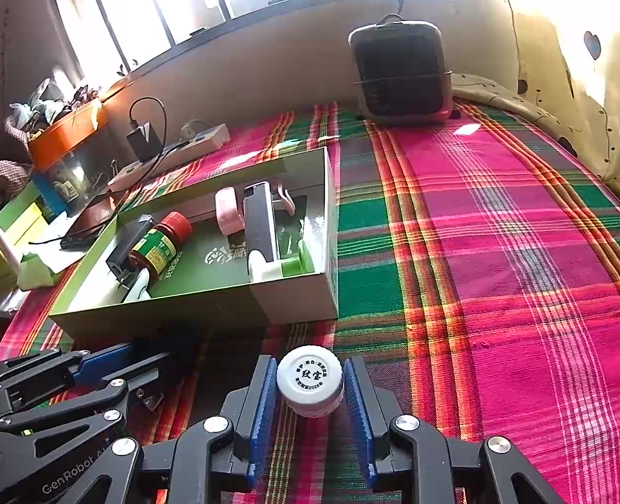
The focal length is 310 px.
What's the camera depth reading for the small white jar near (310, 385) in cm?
11.1 cm
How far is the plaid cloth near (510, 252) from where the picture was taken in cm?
16.1 cm
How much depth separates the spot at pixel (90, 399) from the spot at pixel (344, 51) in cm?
37.4 cm
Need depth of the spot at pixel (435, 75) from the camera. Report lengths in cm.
29.0 cm
